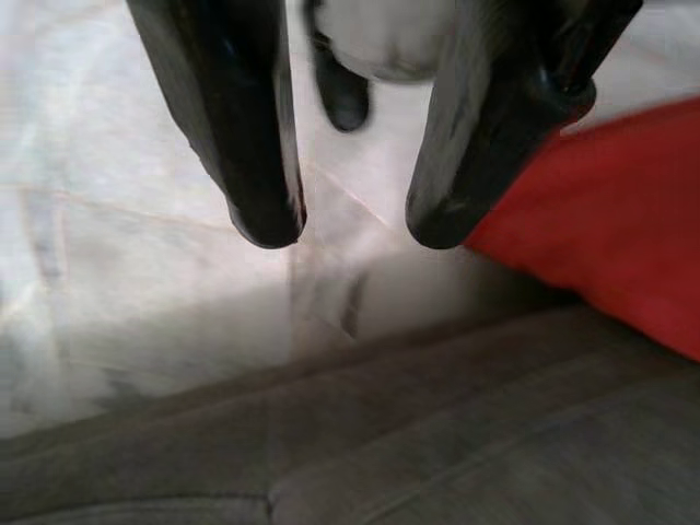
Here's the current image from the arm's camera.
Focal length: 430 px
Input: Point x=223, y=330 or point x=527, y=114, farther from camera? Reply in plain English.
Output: Between point x=223, y=330 and point x=527, y=114, the more distant from the lens is point x=223, y=330.
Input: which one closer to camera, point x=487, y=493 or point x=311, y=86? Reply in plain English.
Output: Of point x=311, y=86 and point x=487, y=493, the one nearer the lens is point x=487, y=493.
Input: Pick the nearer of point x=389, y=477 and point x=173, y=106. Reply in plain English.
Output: In this photo, of point x=389, y=477 and point x=173, y=106, the one closer to the camera is point x=173, y=106.
